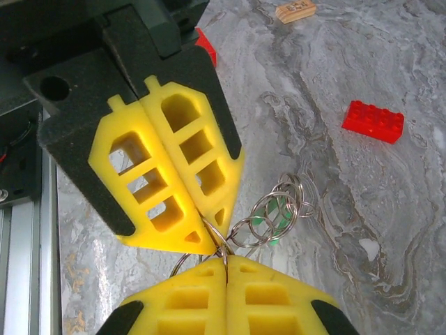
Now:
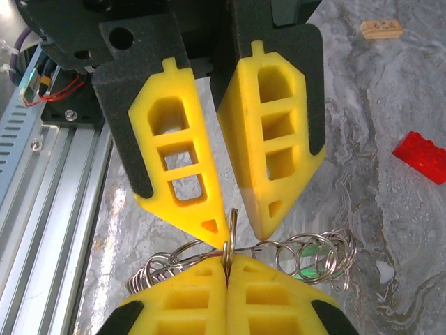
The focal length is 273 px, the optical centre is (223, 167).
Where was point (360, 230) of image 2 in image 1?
[335, 215]
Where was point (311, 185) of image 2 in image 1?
[274, 185]
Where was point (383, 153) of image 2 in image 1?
[333, 129]
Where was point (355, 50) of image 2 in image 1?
[277, 37]
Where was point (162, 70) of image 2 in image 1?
moved
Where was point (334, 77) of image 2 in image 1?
[265, 70]
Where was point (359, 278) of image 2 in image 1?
[348, 263]
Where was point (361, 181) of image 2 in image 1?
[321, 165]
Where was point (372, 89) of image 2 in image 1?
[305, 70]
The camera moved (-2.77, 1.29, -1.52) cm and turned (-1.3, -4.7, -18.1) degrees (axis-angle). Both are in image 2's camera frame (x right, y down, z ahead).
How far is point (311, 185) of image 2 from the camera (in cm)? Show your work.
In image 1: (274, 185)
Lens distortion: small
With the camera's turn undone = (274, 185) rotated by (1.3, 4.7, 18.1) degrees = (290, 198)
Disparity in x = 290 − 311 = -21 px
Pixels from centre = 290 − 223 = 67 px
Depth = (focal length × move right − pixels from centre × move ahead) ÷ disparity = (273 × (-2.77) − 67 × (-1.52)) ÷ (-21) = (-756.21 − (-101.84)) ÷ (-21) = -654.37 ÷ (-21) = 31.2 cm
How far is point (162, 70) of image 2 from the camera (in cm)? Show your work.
In image 1: it moved, so can't triangulate
Estimated depth ≈ 7.5 cm
